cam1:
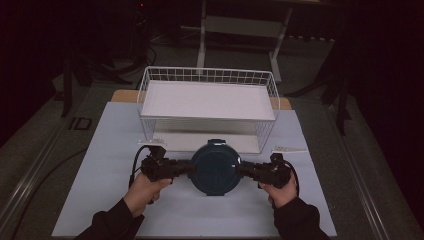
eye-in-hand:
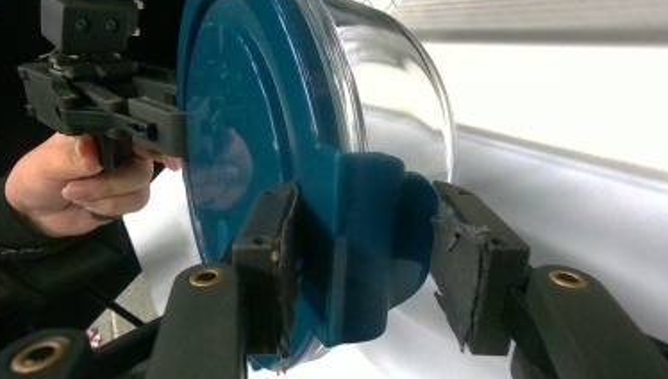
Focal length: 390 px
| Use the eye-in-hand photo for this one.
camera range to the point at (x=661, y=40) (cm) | 22 |
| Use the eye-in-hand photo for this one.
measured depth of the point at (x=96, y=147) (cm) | 24 |
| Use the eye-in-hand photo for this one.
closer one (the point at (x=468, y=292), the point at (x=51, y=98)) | point at (x=468, y=292) |
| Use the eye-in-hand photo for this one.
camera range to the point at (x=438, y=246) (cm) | 10 |
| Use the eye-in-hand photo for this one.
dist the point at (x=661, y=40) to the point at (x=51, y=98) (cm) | 34 |
